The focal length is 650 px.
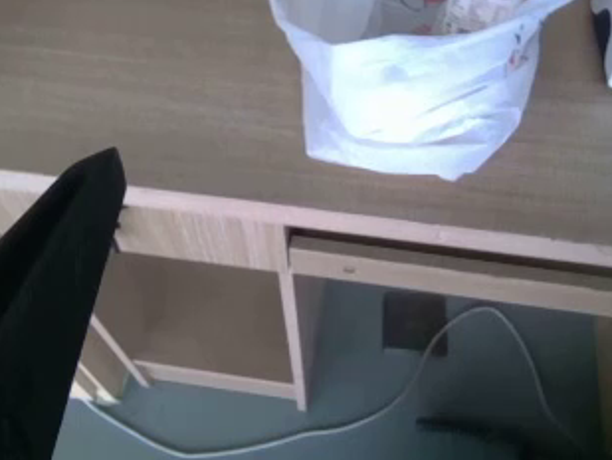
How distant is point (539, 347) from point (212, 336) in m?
0.567

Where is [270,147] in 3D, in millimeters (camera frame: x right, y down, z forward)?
(-28, -64, 520)

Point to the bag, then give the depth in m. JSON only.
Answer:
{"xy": [422, 44], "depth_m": 0.425}

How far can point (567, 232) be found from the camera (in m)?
0.480

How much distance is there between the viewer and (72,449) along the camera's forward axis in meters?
1.107

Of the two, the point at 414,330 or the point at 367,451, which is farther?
the point at 414,330

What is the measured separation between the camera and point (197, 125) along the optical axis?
53.2 cm

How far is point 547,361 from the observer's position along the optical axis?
1.152 meters

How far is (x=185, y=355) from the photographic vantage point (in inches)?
41.13

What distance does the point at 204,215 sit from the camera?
55.1 cm

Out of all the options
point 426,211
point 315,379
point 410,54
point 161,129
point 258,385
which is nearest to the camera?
point 410,54

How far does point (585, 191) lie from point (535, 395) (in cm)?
71.4

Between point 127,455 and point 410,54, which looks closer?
point 410,54

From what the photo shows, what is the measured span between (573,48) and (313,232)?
0.283 meters

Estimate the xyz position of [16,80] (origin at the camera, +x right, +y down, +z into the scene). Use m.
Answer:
(-0.247, -0.127, 0.560)

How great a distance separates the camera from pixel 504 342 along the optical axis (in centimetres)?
117.1

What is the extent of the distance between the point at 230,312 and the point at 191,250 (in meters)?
0.480

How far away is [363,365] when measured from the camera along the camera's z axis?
1.154 m
